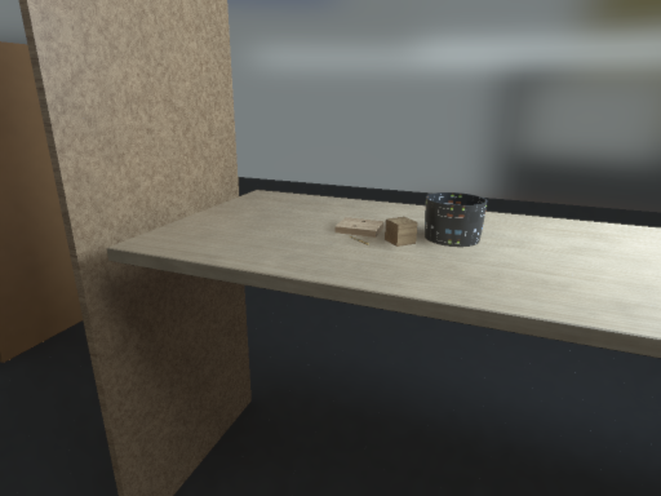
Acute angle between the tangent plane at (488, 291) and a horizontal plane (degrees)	0
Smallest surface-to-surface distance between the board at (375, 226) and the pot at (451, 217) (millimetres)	97
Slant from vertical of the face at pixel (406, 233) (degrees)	0
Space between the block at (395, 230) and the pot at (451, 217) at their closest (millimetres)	33
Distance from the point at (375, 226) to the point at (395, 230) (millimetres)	90
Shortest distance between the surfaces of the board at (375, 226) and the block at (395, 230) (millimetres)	24
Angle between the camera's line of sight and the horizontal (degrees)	20
